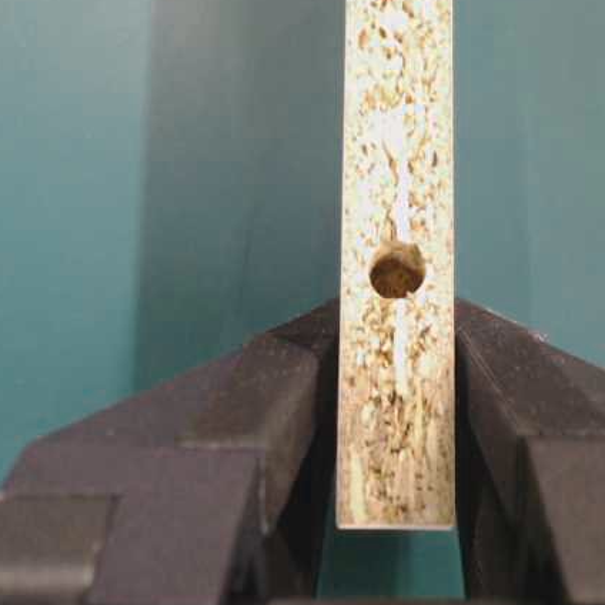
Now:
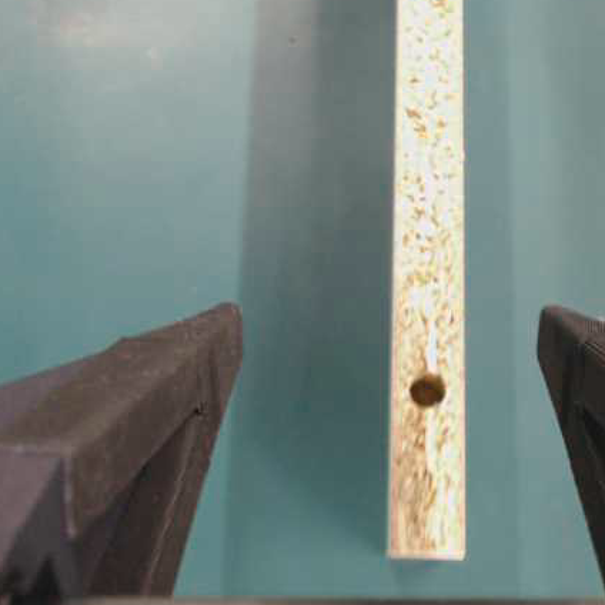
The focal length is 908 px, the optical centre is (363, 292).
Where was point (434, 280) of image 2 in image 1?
[407, 99]
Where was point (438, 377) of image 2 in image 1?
[413, 249]
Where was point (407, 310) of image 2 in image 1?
[365, 146]
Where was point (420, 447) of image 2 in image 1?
[385, 357]
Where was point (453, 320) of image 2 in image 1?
[436, 160]
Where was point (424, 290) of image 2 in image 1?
[392, 115]
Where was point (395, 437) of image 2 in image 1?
[347, 342]
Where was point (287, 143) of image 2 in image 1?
out of view
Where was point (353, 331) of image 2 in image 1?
[300, 197]
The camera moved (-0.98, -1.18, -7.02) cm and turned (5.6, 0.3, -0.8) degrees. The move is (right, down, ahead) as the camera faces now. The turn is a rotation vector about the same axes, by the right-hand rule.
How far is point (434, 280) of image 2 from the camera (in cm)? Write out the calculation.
Match in image 1: (407, 99)
Lens distortion: small
With the camera's turn undone = (407, 99) rotated by (-5.6, -0.3, 0.8) degrees = (404, 191)
Disparity in y = 191 - 280 = -89 px
Pixels from centre = 191 - 292 = -101 px
Depth = (focal length × move down - pixels from centre × move ahead) / disparity = (908 × (-1.18) - (-101) × (-7.02)) / (-89) = (-1071.44 - 709.02) / (-89) = -1780.46 / (-89) = 20.0 cm
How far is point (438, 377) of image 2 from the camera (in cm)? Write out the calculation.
Match in image 1: (413, 249)
Lens distortion: small
With the camera's turn undone = (413, 249) rotated by (-5.6, -0.3, 0.8) degrees = (408, 338)
Disparity in y = 338 - 377 = -39 px
Pixels from centre = 338 - 292 = 46 px
Depth = (focal length × move down - pixels from centre × move ahead) / disparity = (908 × (-1.18) - 46 × (-7.02)) / (-39) = (-1071.44 - (-322.92)) / (-39) = -748.52 / (-39) = 19.2 cm
